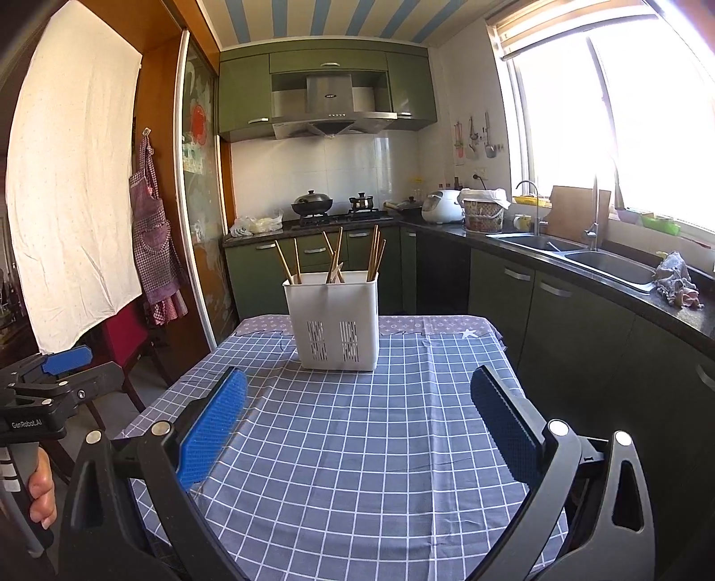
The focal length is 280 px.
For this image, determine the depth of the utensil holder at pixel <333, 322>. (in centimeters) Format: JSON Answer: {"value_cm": 42.1}
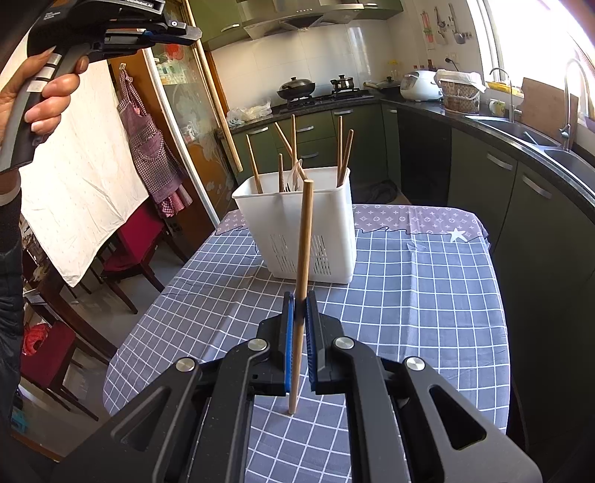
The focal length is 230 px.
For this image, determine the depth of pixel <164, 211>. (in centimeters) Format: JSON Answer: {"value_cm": 127.7}
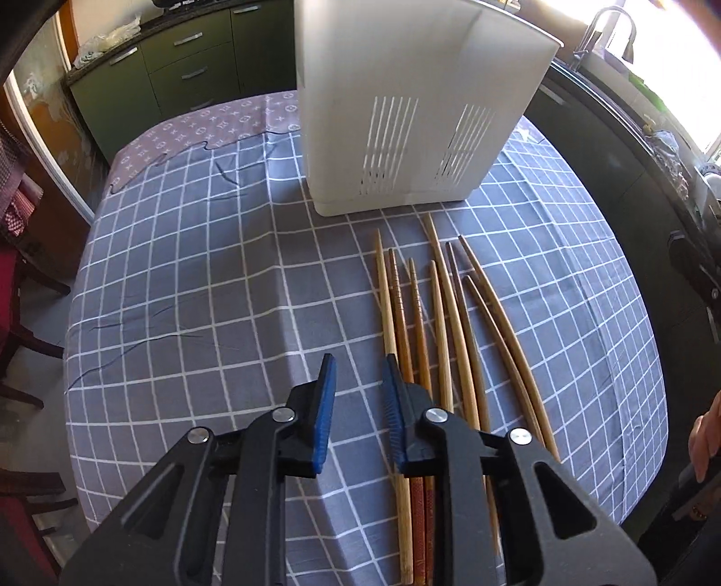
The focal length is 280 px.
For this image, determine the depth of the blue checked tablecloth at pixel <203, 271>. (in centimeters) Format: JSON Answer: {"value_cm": 16.7}
